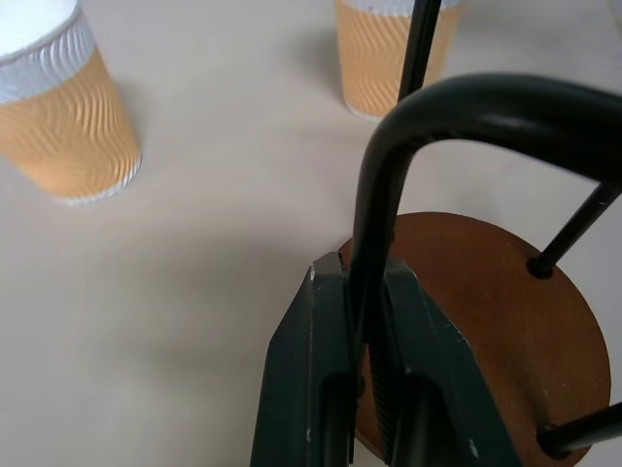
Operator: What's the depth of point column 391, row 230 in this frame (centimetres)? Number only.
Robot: 6.5
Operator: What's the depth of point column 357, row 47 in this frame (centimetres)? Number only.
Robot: 20.1
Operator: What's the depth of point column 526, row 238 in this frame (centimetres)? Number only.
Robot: 18.2
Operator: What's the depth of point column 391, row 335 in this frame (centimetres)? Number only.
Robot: 6.4
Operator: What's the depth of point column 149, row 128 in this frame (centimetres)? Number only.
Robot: 24.5
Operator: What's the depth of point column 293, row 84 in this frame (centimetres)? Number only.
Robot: 26.1
